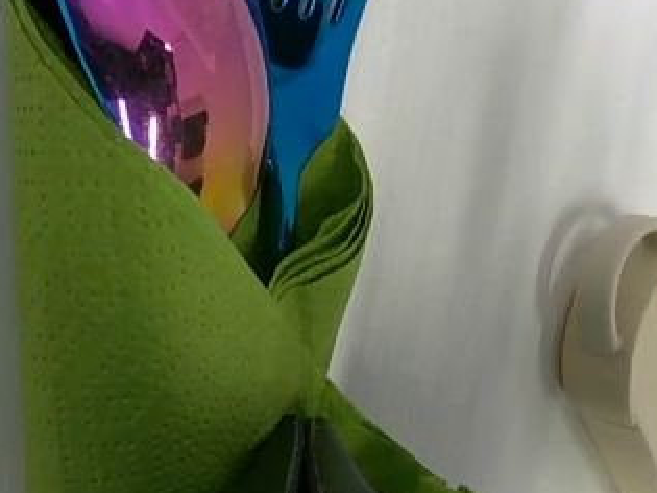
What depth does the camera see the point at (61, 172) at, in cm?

Roughly 10.7 centimetres

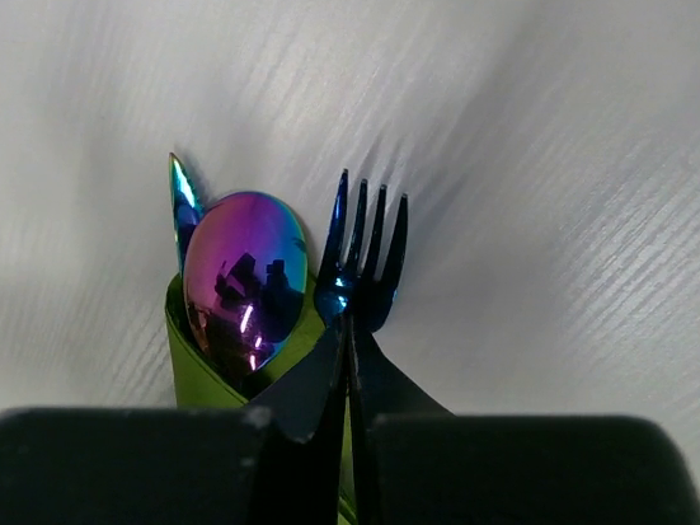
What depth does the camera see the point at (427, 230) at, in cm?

Roughly 13.4 centimetres

